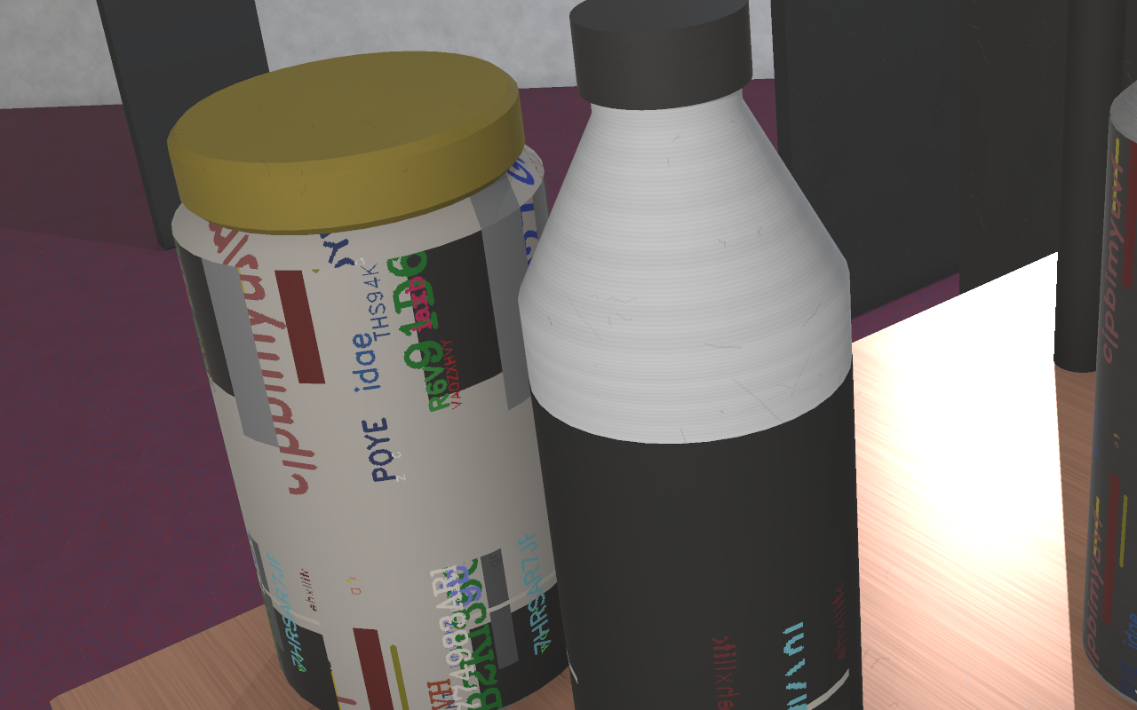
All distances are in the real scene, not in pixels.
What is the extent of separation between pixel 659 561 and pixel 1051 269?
0.303 metres

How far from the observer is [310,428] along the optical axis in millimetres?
313

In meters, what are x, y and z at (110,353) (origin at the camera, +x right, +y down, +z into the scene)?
(-0.824, -0.002, 2.775)

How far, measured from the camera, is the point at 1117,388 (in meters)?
0.306

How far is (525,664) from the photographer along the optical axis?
349mm

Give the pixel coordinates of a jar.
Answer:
[377, 371]

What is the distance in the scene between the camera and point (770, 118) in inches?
137.43

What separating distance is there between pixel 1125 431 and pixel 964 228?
1.902m

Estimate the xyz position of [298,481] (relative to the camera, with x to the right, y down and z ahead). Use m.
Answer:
(-0.056, 0.026, 0.322)

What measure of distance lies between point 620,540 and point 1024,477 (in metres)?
0.183

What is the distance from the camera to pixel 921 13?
242.3cm

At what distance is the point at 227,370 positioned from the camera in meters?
0.319

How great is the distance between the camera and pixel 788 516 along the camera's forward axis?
0.897ft

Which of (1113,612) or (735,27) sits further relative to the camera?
(1113,612)

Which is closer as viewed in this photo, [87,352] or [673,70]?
[673,70]

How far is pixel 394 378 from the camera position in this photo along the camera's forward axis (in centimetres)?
30.7

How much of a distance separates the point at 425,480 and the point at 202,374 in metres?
2.418

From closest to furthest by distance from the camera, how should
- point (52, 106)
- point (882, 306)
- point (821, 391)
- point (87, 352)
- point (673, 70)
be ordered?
point (673, 70)
point (821, 391)
point (882, 306)
point (87, 352)
point (52, 106)
